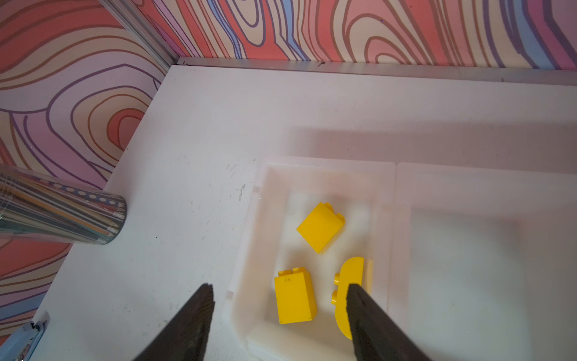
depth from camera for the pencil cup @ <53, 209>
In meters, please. 0.276 m
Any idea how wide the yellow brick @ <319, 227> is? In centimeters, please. 3.9 cm
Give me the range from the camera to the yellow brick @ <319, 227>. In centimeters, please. 20.6 cm
